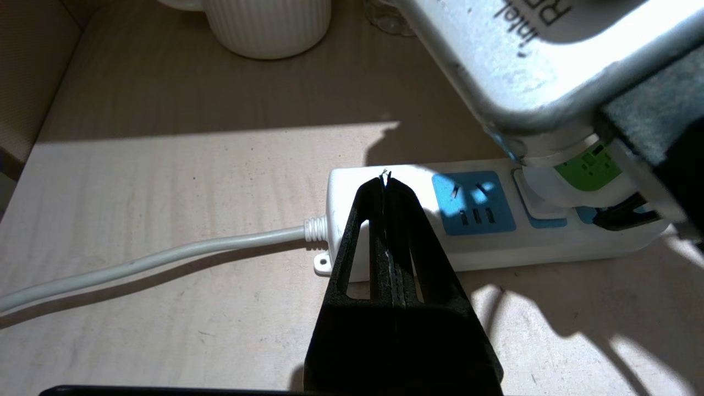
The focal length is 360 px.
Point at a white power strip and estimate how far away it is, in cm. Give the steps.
Location: (492, 237)
Endpoints: (486, 160), (492, 267)
Size in pixels = √((492 - 486)² + (267 - 160)²) = 107 px
True size ≈ 5.2 cm
Distance from the camera = focal length × true size / size in pixels = 360 × 5.2 / 107 = 17.5 cm
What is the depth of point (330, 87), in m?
0.260
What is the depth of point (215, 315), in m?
0.181
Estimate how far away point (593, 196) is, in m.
0.126
